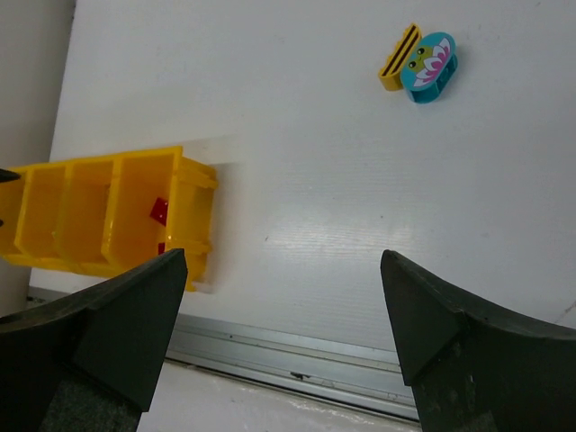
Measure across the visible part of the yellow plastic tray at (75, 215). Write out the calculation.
Actual span ≈ 18.6 cm
Opposite edges: (96, 275), (114, 154)
Span in the image = √((114 − 96)² + (275 − 154)²) = 122 px
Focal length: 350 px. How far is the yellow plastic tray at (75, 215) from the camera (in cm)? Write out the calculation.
Depth = focal length × actual span ÷ span in the image = 350 × 18.6 ÷ 122 = 53.4 cm
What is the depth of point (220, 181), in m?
0.492
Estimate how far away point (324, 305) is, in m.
0.391
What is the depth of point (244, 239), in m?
0.457
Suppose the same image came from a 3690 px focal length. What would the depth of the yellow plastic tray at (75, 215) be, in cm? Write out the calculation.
Depth = focal length × actual span ÷ span in the image = 3690 × 18.6 ÷ 122 = 562.6 cm
